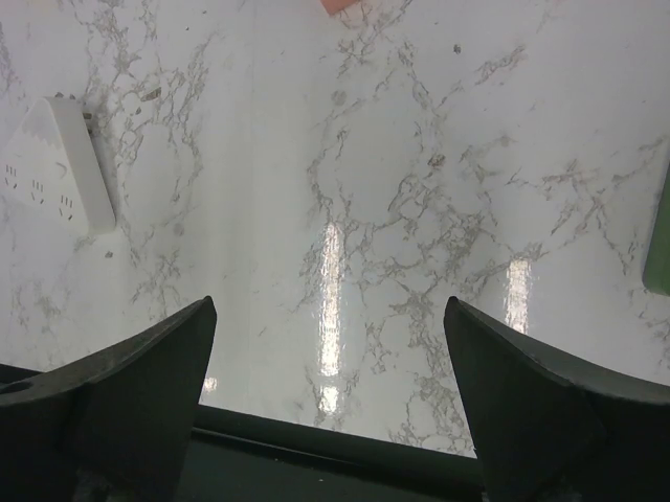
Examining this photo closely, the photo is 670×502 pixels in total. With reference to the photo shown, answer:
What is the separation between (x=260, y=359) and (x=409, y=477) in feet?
0.526

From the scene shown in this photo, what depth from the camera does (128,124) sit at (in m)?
0.408

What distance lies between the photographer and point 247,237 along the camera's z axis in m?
0.368

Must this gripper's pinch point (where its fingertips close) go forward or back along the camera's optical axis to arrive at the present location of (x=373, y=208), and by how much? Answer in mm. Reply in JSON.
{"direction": "forward", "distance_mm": 181}

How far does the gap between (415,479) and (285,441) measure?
0.117 m

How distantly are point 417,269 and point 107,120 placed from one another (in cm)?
34.6

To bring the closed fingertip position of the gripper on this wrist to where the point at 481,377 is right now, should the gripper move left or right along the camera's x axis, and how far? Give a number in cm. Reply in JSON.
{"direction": "right", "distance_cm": 4.3}

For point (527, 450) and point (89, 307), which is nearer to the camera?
point (527, 450)

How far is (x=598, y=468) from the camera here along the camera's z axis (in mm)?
64

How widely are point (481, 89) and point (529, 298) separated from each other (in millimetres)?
157

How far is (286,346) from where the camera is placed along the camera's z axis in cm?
36.0

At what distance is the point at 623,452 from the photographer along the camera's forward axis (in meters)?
0.058

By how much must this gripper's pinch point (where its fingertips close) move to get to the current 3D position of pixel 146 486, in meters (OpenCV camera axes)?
(-0.042, 0.035, -0.054)

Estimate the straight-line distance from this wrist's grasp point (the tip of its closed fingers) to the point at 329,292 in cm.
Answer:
19.7

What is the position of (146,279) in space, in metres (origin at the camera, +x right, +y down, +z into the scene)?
(-0.187, 0.028, 0.408)

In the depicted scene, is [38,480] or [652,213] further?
[652,213]

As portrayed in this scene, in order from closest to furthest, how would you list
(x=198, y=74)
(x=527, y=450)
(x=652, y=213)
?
(x=527, y=450)
(x=652, y=213)
(x=198, y=74)

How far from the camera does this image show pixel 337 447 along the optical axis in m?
0.352

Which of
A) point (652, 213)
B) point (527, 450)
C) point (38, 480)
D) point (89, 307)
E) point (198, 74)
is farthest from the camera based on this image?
point (89, 307)

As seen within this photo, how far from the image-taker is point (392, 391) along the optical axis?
331mm

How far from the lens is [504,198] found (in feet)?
0.977

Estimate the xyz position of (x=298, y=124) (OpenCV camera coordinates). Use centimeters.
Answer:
(-2.9, -10.8, 34.8)

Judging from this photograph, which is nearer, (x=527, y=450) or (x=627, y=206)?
(x=527, y=450)

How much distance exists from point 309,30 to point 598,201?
26.0 centimetres

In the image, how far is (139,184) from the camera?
0.406m

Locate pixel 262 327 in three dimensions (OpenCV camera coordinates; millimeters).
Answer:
(-64, 68, 367)

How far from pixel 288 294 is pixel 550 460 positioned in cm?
29.1
